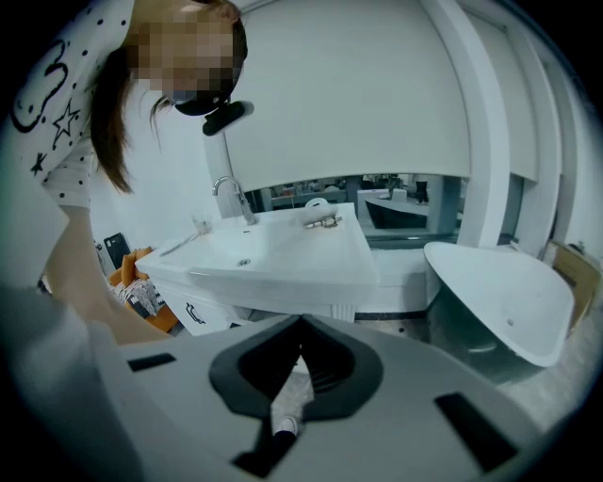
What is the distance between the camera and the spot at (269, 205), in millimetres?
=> about 1375 millimetres
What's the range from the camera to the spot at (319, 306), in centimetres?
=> about 28.1 centimetres
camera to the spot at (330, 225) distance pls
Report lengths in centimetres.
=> about 53.1 centimetres
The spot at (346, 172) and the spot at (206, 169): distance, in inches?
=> about 32.2 inches
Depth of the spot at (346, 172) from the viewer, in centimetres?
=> about 72.2 centimetres
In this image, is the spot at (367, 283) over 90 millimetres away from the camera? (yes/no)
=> yes
